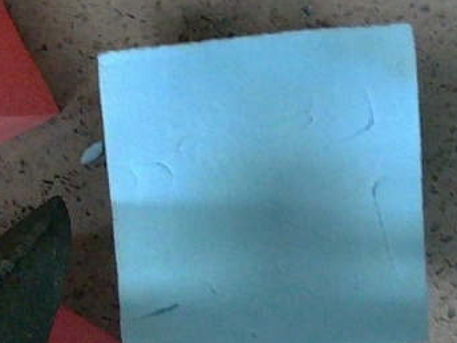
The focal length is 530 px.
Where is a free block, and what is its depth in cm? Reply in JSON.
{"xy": [265, 170], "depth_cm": 9.6}
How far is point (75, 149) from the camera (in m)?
0.155
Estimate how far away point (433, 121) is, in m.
0.157
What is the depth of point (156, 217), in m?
0.095
